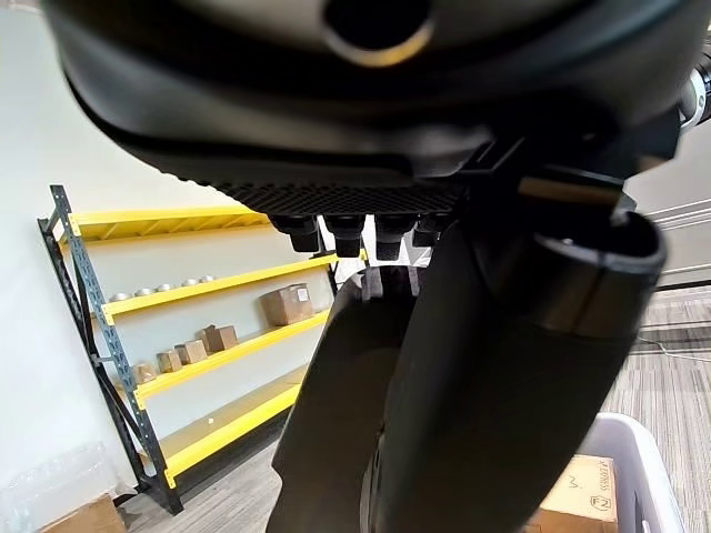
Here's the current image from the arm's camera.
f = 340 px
Please give distance of the surface at (457,363) from the surface at (274,188).
A) 0.135 meters
B) 0.052 meters
C) 0.084 meters
D) 0.032 meters
B
how far is it the surface at (487,499) to the surface at (571,394)
A) 0.032 meters
B) 0.071 meters
A
How far is it from the surface at (672,422) over to the surface at (439,514)?
A) 8.333 meters
B) 4.675 meters
C) 2.623 meters
D) 1.472 meters
D
